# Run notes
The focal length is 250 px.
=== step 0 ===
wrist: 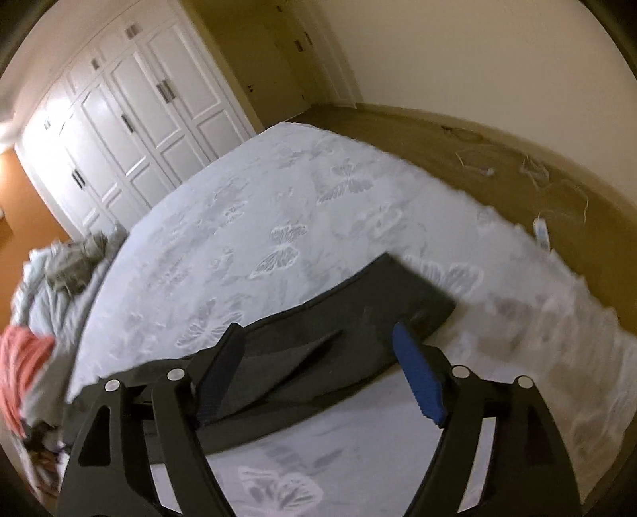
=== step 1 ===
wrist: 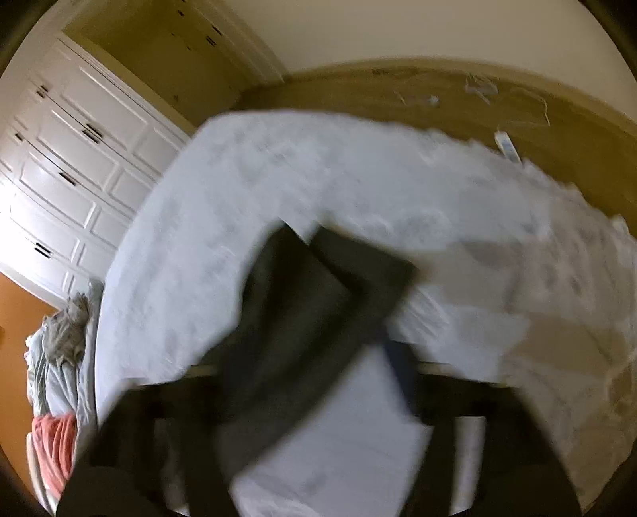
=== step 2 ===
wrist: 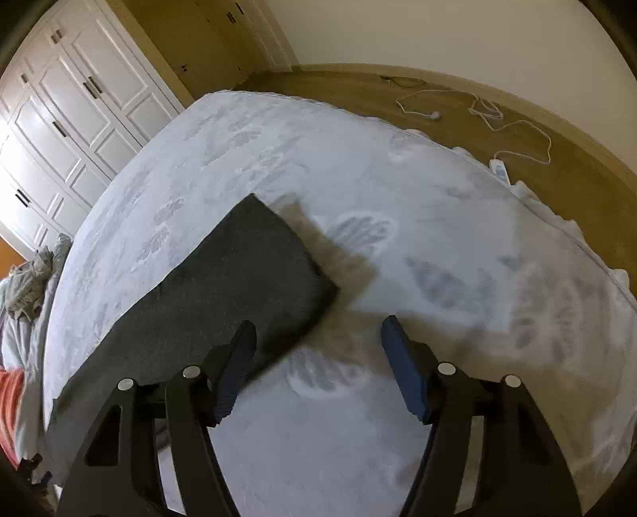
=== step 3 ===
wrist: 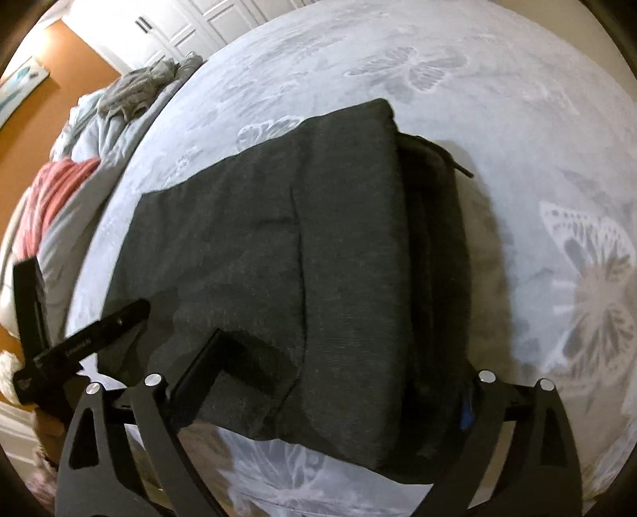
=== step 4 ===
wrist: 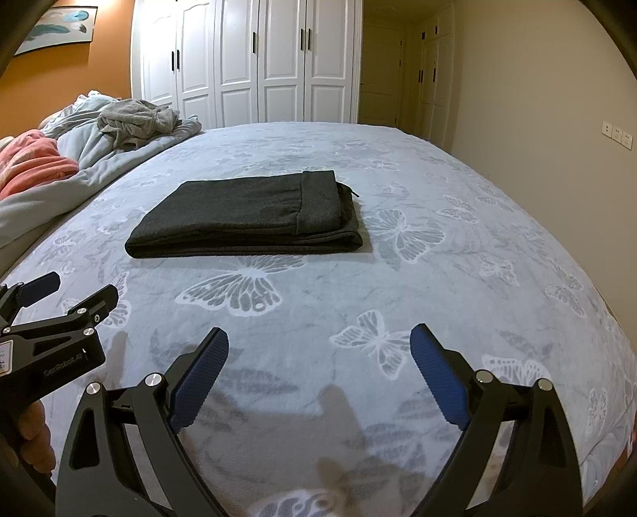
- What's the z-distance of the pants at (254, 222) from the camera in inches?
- 10.6 in
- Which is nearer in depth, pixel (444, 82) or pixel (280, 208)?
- Pixel (280, 208)
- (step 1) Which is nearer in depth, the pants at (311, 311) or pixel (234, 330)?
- The pants at (311, 311)
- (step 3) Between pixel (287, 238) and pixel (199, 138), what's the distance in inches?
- 12.6 in
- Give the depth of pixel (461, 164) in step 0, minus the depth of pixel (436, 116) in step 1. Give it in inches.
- 9.7 in
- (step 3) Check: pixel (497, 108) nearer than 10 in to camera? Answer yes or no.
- Yes
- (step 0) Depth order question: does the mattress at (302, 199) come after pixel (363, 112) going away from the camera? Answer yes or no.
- No
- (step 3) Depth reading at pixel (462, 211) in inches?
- 4.7 in
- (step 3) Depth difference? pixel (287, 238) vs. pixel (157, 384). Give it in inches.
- 3.0 in
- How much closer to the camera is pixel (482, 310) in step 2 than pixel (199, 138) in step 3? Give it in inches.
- 9.3 in
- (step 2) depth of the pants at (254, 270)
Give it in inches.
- 6.1 in
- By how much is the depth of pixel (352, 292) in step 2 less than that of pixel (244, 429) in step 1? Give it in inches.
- 1.7 in
